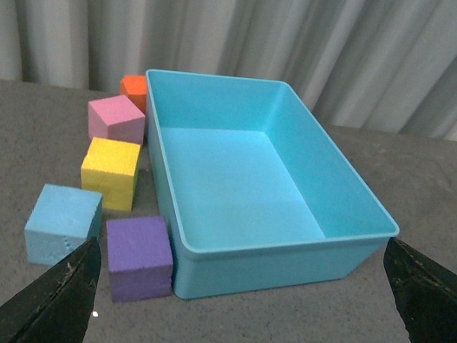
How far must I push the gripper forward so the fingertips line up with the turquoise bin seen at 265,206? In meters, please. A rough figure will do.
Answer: 0.33 m
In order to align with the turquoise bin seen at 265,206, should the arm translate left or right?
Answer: right
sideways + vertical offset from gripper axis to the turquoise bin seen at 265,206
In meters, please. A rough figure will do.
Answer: right by 0.07 m / down by 0.22 m
